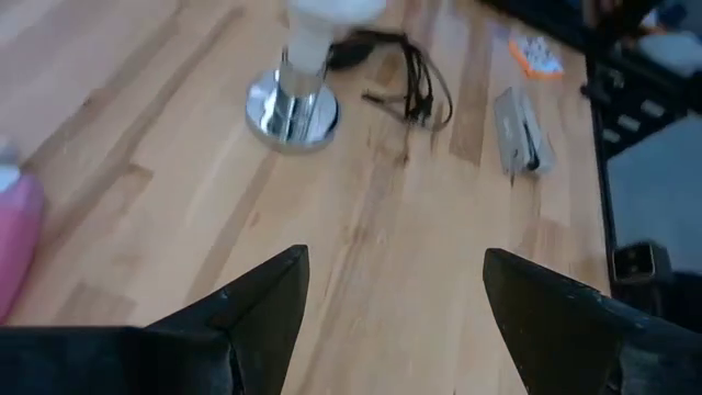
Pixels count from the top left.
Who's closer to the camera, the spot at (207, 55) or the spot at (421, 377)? the spot at (421, 377)
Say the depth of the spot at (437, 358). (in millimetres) about 317mm
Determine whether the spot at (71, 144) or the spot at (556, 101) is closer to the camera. the spot at (71, 144)
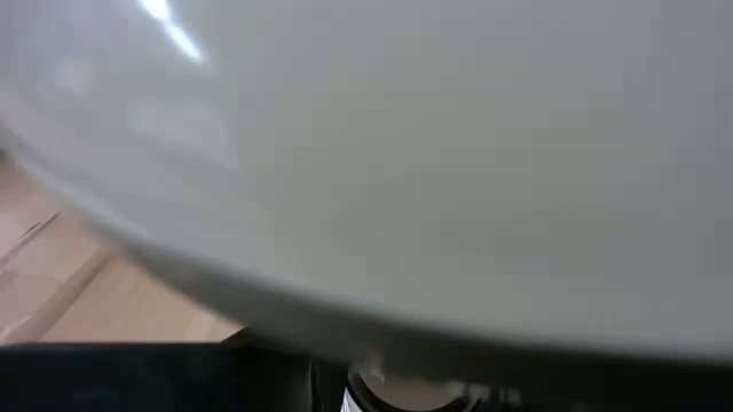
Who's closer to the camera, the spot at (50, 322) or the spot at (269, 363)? the spot at (269, 363)
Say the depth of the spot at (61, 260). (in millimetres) about 212mm
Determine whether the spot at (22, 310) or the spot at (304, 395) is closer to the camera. the spot at (304, 395)
